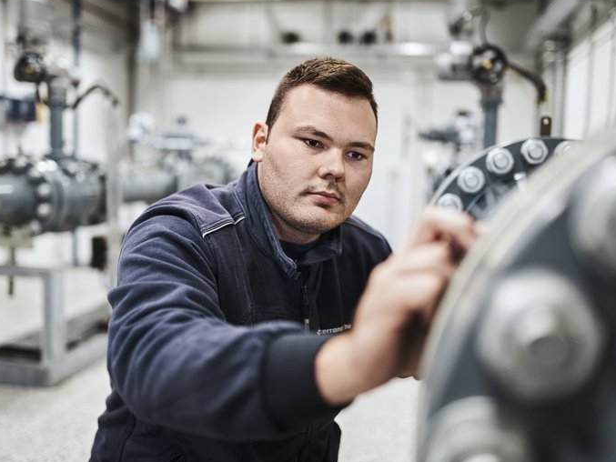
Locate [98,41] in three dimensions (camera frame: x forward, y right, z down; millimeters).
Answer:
(6648, -2357, -2137)

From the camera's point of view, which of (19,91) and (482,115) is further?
(19,91)

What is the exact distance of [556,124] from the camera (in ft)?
8.16

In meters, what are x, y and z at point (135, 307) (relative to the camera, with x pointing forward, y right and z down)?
(0.67, -0.20, 0.09)

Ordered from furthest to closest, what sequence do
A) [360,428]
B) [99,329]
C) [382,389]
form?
[99,329] → [382,389] → [360,428]

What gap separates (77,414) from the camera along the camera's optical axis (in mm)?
2290

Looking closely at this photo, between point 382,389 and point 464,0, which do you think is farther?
point 464,0

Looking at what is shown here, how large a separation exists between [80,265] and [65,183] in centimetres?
377

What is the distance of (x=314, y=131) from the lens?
973 mm

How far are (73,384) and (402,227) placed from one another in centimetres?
426

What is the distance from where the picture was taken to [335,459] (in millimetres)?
1202

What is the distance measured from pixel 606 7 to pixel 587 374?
4.30 metres

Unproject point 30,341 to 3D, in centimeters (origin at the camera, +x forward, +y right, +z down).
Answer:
(281, -131, 52)

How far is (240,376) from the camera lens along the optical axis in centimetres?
53

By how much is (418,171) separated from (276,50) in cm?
247

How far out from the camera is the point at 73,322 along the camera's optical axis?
3.19 meters

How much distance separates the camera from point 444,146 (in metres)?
6.11

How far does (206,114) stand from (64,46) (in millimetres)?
1754

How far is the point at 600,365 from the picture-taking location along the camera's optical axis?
324 mm

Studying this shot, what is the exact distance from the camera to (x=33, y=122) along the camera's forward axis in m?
5.24

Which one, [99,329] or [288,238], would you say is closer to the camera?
[288,238]

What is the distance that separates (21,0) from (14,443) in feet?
6.54

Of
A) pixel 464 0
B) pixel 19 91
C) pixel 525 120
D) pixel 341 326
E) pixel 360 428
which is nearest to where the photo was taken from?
pixel 341 326
